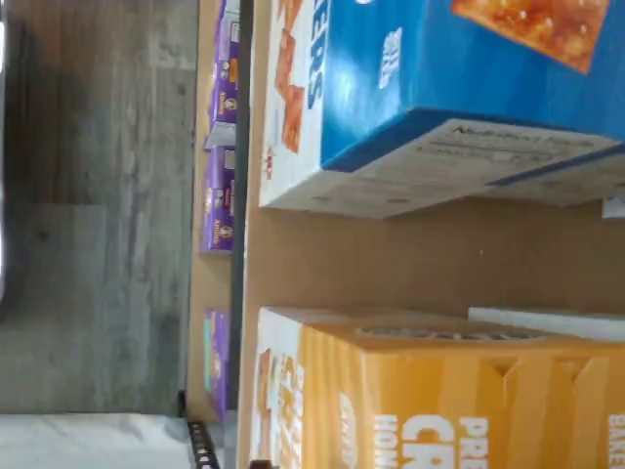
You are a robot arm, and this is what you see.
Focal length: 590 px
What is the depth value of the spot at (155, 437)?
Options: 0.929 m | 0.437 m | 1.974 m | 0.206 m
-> 0.929 m
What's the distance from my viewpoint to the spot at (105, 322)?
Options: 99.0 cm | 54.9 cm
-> 99.0 cm
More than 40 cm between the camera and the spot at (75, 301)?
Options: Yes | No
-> Yes
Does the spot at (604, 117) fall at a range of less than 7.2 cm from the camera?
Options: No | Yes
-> No
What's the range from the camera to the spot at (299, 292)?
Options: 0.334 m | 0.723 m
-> 0.334 m
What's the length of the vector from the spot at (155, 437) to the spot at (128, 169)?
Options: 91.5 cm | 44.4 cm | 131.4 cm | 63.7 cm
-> 44.4 cm
